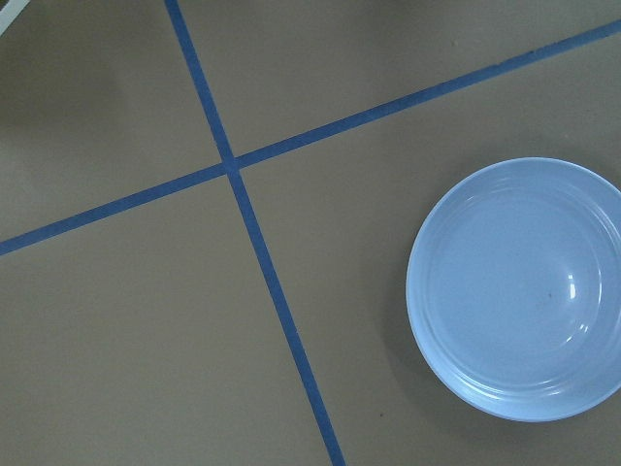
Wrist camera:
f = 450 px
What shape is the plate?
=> The plate is round.
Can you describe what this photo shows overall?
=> The photo looks down on a tan or brownish surface with dark blue lines crossing it. A pale blue, empty plate sits toward the right side. Part of a light-colored object shows in the top left corner.
depth from camera for the plate at (x=520, y=292)
=> about 36.0 cm
Find the distance between point (x=572, y=102) and the camera.
=> about 37.5 cm
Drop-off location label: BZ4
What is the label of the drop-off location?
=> BZ4
What's the 3D distance point (x=563, y=131) to the plate at (x=520, y=292)?
=> about 13.9 cm
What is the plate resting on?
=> A tan surface with blue lines
For this image, determine the depth of point (x=468, y=301).
=> about 35.7 cm
